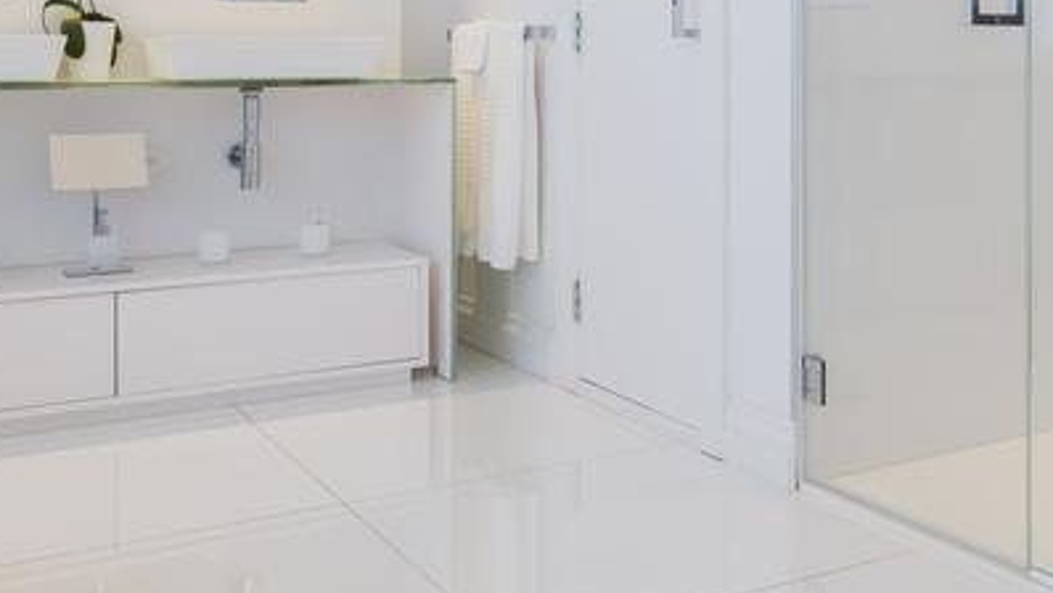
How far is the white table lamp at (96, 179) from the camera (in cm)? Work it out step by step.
Edge pixels: (97, 133), (97, 275)
Physical size ≈ 39.1 cm
Size in the image = 275 - 133 = 142 px
Focal length ≈ 1340 px
Depth = focal length · physical size / size in the image = 1340 · 39.1 / 142 = 369.0 cm
